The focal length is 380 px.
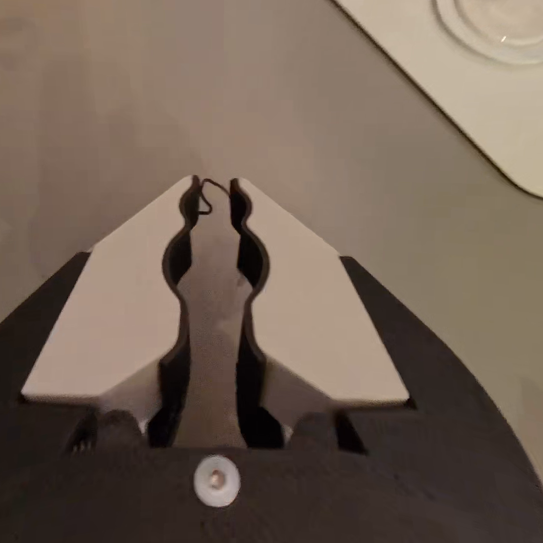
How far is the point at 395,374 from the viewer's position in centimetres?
7.5

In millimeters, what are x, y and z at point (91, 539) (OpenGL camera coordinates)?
(-22, -30, -47)

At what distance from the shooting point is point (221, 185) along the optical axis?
192mm

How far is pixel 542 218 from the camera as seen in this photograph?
225 millimetres

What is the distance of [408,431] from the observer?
6.7 cm

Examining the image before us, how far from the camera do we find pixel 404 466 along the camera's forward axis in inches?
2.49

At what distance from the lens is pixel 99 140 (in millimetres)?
183

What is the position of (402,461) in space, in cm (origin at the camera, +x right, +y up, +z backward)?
(1.8, -2.6, -6.4)

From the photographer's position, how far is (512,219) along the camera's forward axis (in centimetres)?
22.2

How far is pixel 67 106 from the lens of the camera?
0.600 feet

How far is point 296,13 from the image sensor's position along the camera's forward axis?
0.744 feet

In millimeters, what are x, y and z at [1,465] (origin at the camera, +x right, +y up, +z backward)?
(-39, -27, -54)
